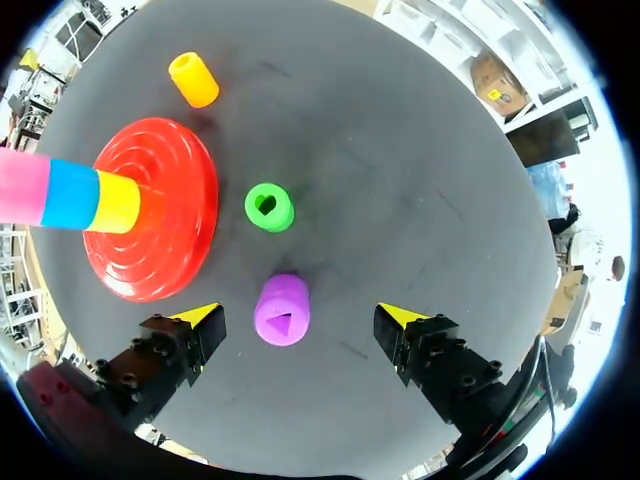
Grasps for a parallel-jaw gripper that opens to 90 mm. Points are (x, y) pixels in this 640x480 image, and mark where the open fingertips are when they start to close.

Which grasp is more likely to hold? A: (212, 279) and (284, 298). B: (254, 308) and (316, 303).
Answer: B

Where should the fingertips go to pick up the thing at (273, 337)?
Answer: [[247, 296], [322, 308]]

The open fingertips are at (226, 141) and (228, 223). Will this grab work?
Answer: No

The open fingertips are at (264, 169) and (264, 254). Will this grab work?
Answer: Yes

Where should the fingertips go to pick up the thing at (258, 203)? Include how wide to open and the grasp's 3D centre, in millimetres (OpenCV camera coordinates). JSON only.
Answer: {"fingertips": [[252, 238], [295, 182]], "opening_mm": 46, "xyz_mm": [-22, -15, 137]}

